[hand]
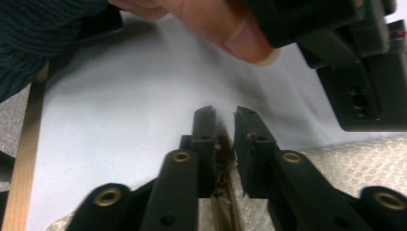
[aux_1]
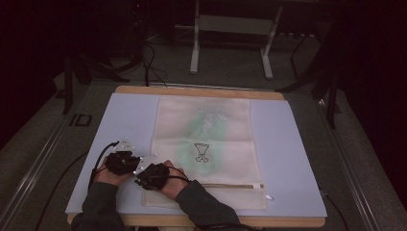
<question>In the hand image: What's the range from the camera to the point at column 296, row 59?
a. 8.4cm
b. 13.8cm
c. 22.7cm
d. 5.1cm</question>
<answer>b.</answer>
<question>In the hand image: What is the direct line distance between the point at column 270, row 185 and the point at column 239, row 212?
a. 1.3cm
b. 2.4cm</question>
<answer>b.</answer>
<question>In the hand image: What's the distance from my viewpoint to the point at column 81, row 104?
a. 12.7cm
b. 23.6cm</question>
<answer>a.</answer>
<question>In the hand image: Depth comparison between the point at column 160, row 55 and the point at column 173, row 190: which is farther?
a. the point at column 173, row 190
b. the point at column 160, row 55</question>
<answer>b.</answer>
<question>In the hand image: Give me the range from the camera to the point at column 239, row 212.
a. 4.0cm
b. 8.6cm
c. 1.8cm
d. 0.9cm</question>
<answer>b.</answer>
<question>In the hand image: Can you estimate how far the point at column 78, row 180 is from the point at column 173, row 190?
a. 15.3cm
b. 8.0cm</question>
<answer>b.</answer>
